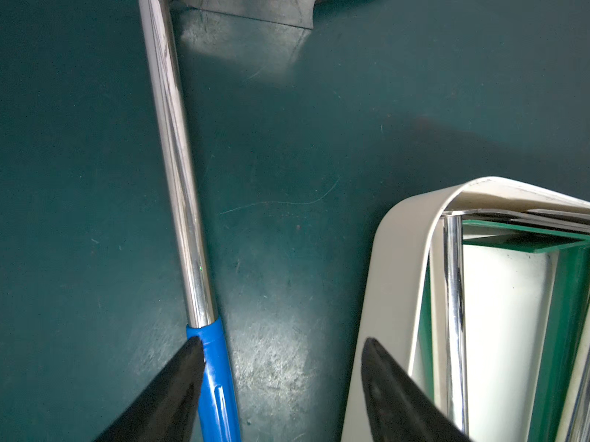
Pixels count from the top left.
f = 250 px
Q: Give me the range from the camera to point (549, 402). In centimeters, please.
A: The camera is 23.4 centimeters from point (549, 402).
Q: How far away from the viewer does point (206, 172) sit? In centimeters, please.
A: Roughly 19.5 centimeters from the viewpoint.
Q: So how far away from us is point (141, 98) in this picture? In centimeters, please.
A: It's about 18.5 centimeters away.
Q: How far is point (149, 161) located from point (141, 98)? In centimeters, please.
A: approx 4.7 centimeters
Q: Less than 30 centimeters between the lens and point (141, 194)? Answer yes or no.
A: Yes.
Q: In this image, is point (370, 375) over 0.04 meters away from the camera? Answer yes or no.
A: Yes.
